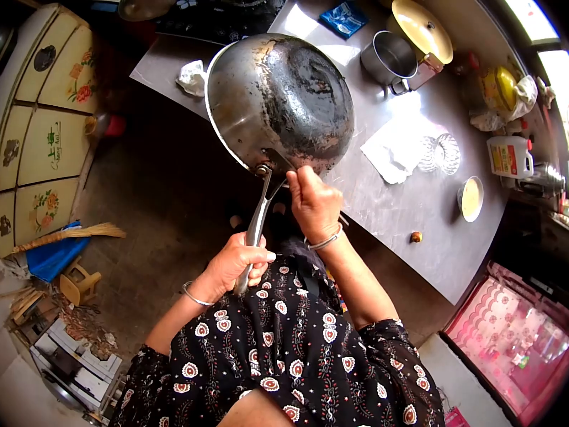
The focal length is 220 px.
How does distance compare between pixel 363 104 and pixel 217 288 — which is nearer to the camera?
pixel 217 288

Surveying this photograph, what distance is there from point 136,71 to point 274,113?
46.5 centimetres

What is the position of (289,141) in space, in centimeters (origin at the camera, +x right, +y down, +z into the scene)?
(0.8, -10.1, 29.7)

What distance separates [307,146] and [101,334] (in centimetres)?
262.2

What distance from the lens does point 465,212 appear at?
58.7cm

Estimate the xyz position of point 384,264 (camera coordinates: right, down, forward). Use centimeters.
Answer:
(74.3, 37.1, 147.8)

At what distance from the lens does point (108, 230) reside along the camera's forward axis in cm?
109.8

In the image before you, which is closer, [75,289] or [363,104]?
[363,104]

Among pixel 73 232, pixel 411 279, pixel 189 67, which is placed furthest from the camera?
pixel 411 279

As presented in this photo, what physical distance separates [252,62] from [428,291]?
2.15 m

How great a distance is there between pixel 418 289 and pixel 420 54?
5.931 ft

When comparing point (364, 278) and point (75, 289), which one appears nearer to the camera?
point (364, 278)

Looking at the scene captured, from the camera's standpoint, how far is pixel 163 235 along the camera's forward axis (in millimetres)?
1224

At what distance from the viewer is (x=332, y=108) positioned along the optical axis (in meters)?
0.33

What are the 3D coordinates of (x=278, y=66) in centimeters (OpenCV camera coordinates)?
(-0.5, -20.7, 26.0)

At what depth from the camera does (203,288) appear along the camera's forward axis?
304 millimetres

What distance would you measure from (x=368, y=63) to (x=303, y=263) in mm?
536

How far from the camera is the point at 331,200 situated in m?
0.32

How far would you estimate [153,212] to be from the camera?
1.18 meters

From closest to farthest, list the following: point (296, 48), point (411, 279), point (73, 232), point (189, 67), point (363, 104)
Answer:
point (296, 48) < point (189, 67) < point (363, 104) < point (73, 232) < point (411, 279)

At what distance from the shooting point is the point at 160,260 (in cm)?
126.4

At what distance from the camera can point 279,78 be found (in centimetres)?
26.2

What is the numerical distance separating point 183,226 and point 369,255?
1234 mm
